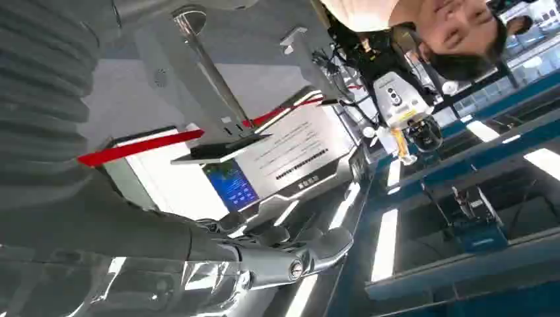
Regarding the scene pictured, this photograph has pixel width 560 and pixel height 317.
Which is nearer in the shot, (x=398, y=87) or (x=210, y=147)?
(x=210, y=147)

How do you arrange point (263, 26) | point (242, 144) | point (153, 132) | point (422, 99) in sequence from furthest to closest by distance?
point (153, 132) → point (263, 26) → point (422, 99) → point (242, 144)

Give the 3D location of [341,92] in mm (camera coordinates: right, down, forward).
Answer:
(436, -484, 2032)

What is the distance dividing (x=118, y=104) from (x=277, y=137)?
4282 millimetres

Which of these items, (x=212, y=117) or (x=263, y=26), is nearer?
(x=212, y=117)

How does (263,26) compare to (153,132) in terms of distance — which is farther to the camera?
(153,132)

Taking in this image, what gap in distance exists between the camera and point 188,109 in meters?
1.394

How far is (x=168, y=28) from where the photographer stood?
141.5 centimetres

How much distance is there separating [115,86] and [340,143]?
473.2 cm

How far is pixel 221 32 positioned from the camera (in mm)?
2359

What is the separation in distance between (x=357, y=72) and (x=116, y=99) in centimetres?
202.8

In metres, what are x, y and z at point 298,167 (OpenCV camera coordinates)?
(0.408, 0.150, 6.580)

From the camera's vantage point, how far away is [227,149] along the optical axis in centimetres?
130.2

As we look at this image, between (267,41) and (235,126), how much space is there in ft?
6.346

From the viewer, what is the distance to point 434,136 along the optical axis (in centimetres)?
186.3

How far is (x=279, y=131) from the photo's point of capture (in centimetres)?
659.1

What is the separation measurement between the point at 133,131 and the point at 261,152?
3.650 m

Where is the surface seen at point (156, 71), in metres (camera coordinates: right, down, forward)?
(-0.606, -0.438, 1.396)

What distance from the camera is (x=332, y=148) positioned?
627.8cm

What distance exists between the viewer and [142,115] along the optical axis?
306.3 cm

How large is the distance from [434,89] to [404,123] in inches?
10.71

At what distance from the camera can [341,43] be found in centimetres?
197.0

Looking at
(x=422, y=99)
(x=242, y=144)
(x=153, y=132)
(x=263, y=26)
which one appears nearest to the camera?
(x=242, y=144)
